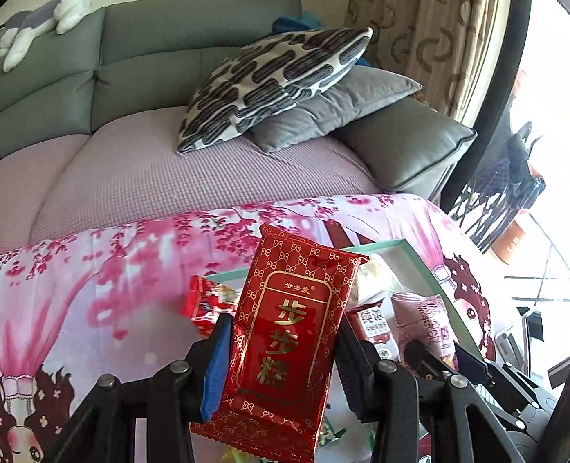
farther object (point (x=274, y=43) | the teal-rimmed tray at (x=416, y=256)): Point (x=274, y=43)
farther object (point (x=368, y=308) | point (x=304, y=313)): Point (x=368, y=308)
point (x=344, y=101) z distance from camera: 483 mm
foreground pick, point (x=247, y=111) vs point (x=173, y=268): Point (x=173, y=268)
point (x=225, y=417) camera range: 89 mm
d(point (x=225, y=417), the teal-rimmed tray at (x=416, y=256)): 323 mm
